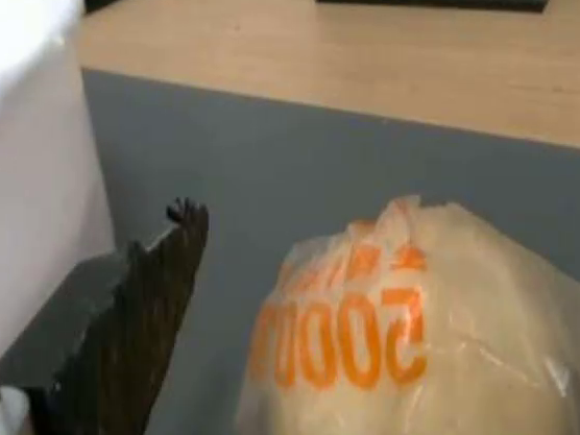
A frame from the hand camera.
How far does the camera sit from pixel (69,175)? ~19.3 centimetres
From the camera's point of view, which is nearer: pixel (115,400) or pixel (34,279)? Pixel (115,400)
what is distance of pixel (301,410) to the camera ~11.6 centimetres
When you look at this picture and think about how far things are from the camera, which would you say is nearer, pixel (560,195) or pixel (459,16)? Pixel (560,195)
Where along the depth axis is pixel (488,313), counting from the camera? ~10.9 centimetres
For the log: distance between pixel (34,279) and pixel (69,175)? ~2.9 centimetres
